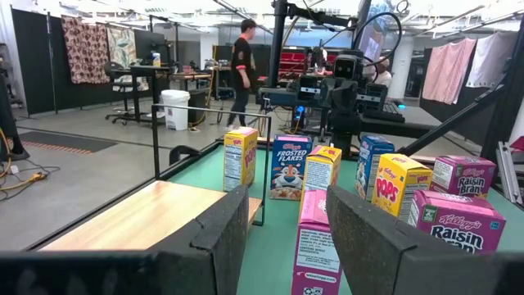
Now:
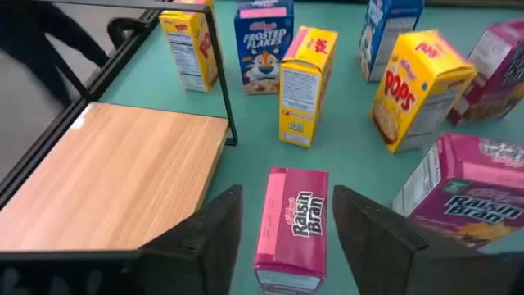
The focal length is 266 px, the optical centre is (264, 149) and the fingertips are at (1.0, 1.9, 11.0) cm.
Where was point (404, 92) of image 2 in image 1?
[390, 188]
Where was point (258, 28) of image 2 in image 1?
[288, 147]
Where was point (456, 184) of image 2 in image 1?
[429, 211]
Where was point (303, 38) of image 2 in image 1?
[320, 148]
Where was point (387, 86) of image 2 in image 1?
[378, 189]
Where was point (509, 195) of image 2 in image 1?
[466, 219]
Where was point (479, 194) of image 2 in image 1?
[447, 222]
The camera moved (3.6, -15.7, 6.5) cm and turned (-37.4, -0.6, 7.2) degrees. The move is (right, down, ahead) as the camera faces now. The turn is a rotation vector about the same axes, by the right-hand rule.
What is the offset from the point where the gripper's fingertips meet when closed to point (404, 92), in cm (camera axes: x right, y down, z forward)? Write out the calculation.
In image 1: (390, 188)
Lens distortion: small
Corrected for the turn = (390, 188) rotated by (37.4, 0.6, -7.2) degrees = (406, -19)
Shift in y = -19 - 92 = -111 px
Pixels from centre = -19 - 149 = -168 px
Depth = (focal length × move down - pixels from centre × move ahead) / shift = (266 × (-15.7) - (-168) × 6.5) / (-111) = (-4176.2 - (-1092)) / (-111) = -3084.2 / (-111) = 27.8 cm
Right of the camera ≈ 14.7 cm
Down from the camera ≈ -6.1 cm
From the fingertips = (right, down, depth) - fingertips = (14.7, -6.1, 27.8) - (1.0, 1.9, 11.0) = (13.7, -8.0, 16.8) cm
Between the fingers? no
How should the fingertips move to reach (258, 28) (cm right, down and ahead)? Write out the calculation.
In image 1: (288, 147)
Lens distortion: small
Corrected for the turn = (288, 147) rotated by (37.4, 0.6, -7.2) degrees = (284, -62)
Shift in y = -62 - 28 = -90 px
Pixels from centre = -62 - 149 = -211 px
Depth = (focal length × move down - pixels from centre × move ahead) / shift = (266 × (-15.7) - (-211) × 6.5) / (-90) = (-4176.2 - (-1371.5)) / (-90) = -2804.7 / (-90) = 31.2 cm
Right of the camera ≈ -0.7 cm
Down from the camera ≈ -14.4 cm
From the fingertips = (right, down, depth) - fingertips = (-0.7, -14.4, 31.2) - (1.0, 1.9, 11.0) = (-1.7, -16.3, 20.2) cm
Between the fingers? no
